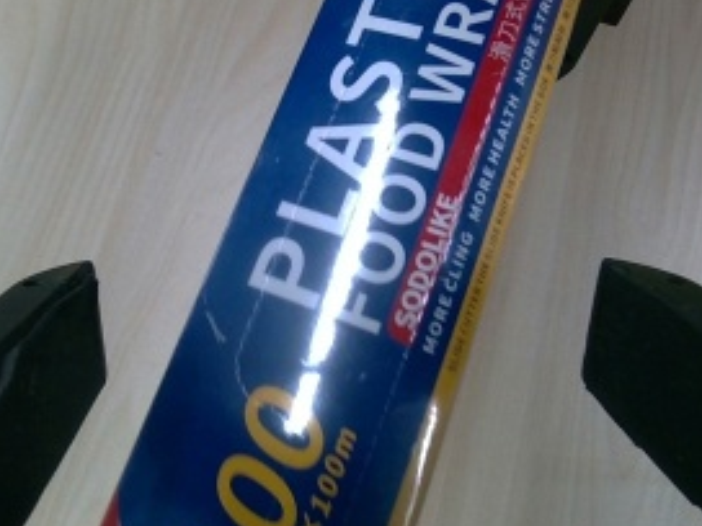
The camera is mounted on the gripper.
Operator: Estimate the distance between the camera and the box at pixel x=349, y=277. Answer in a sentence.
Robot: The box at pixel x=349, y=277 appears at a camera distance of 99mm.
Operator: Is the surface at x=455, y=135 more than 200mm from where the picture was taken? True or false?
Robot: False.
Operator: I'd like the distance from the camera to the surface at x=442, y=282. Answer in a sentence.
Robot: Looking through the camera, the surface at x=442, y=282 is about 99mm away.
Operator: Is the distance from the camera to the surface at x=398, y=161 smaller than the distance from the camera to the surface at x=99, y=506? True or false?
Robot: True.
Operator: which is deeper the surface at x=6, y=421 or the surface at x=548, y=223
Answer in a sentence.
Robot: Out of the surface at x=6, y=421 and the surface at x=548, y=223, the one further from the camera is the surface at x=548, y=223.
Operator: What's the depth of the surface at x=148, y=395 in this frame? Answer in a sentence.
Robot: In this image, the depth of the surface at x=148, y=395 is roughly 217mm.
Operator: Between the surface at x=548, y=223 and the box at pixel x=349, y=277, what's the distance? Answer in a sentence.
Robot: The actual distance between the surface at x=548, y=223 and the box at pixel x=349, y=277 is close to 163mm.
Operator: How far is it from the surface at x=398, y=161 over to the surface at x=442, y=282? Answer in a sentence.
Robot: The actual distance between the surface at x=398, y=161 and the surface at x=442, y=282 is close to 23mm.
